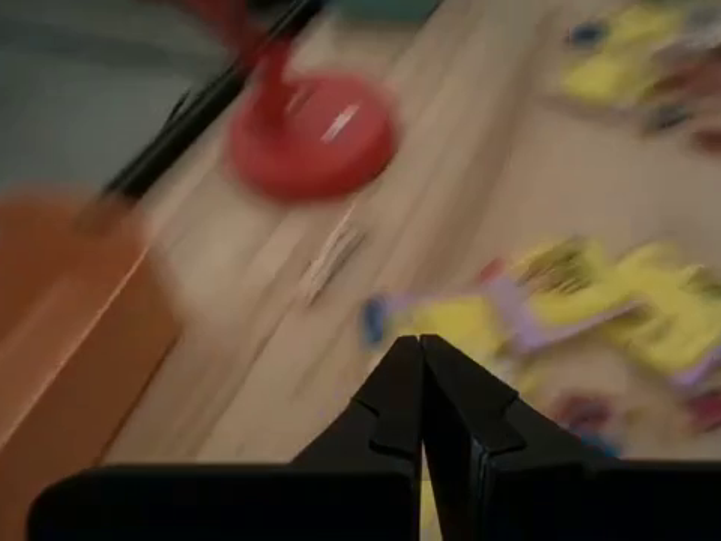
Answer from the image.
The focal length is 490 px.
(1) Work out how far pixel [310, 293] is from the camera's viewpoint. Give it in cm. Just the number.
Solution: 33.1
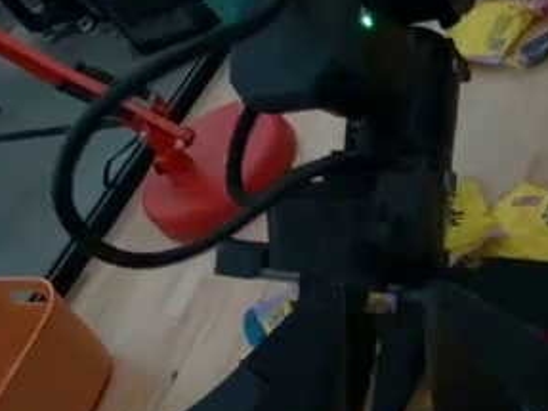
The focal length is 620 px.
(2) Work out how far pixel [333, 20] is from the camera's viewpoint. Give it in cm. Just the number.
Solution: 23.3
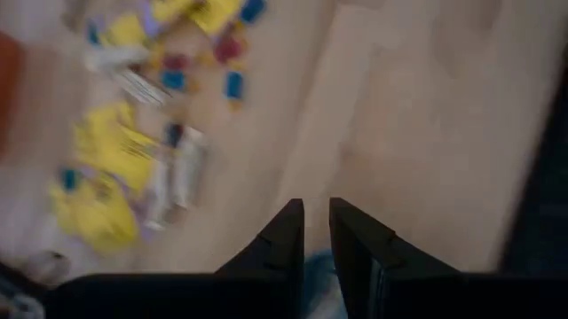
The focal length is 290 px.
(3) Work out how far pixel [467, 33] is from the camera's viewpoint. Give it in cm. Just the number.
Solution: 25.3
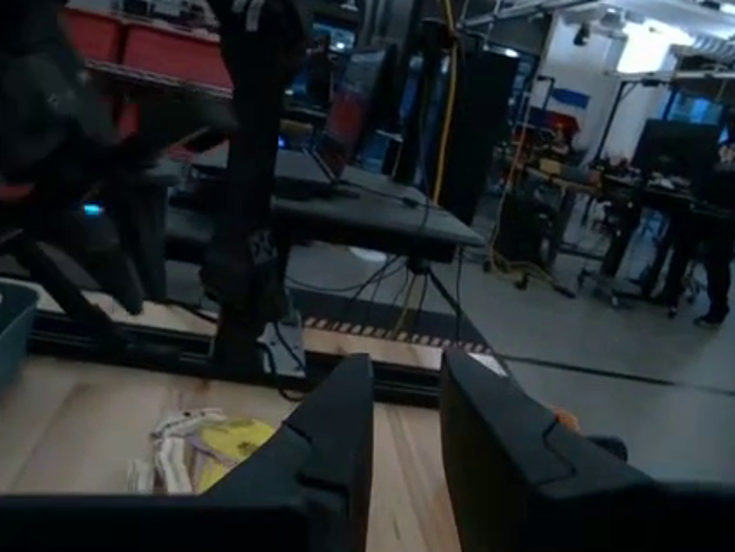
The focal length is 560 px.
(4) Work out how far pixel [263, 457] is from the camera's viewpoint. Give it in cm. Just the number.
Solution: 6.6
